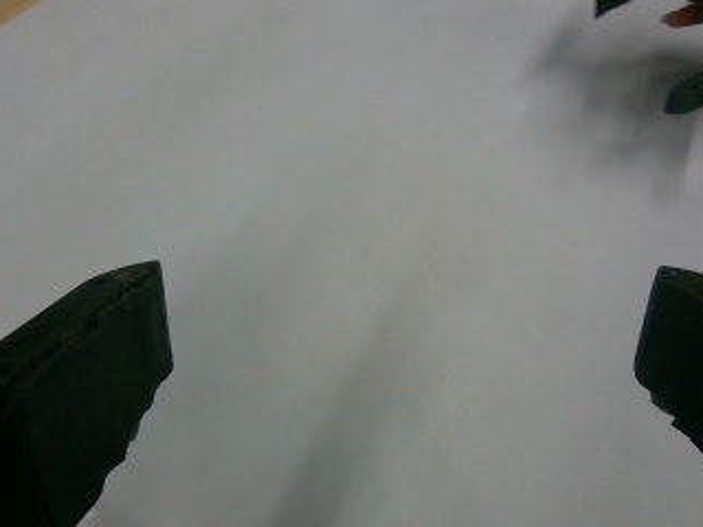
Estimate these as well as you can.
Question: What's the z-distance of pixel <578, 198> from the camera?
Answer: 11.4 inches.

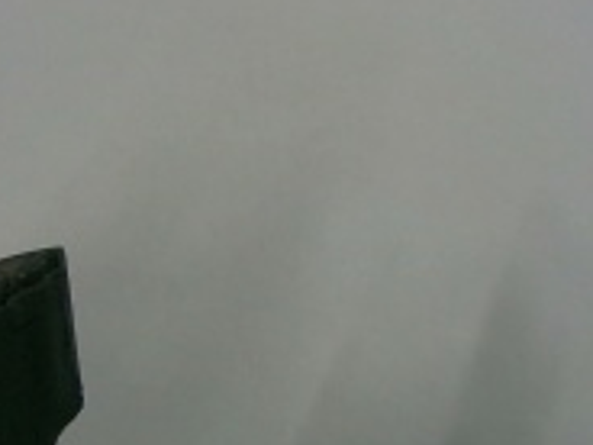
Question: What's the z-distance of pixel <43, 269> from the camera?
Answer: 3.5 inches.

